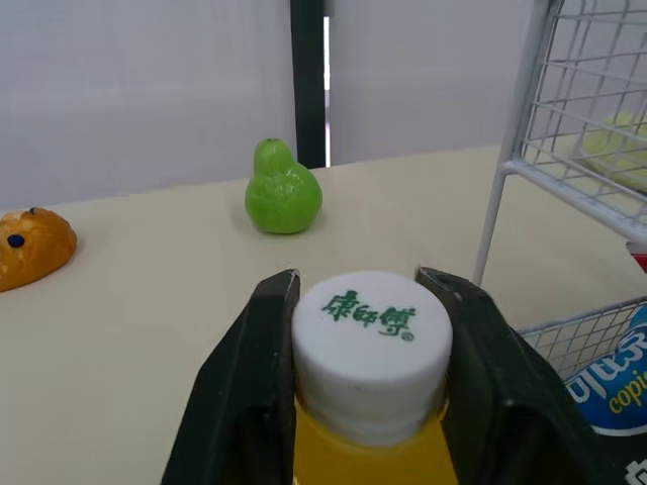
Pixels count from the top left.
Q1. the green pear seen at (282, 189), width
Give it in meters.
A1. 0.068 m or so.

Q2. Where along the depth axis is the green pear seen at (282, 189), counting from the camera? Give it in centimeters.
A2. Approximately 36.1 cm.

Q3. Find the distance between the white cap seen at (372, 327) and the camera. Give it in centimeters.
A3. It's 7.0 cm away.

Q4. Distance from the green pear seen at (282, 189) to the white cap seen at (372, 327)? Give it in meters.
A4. ~0.301 m

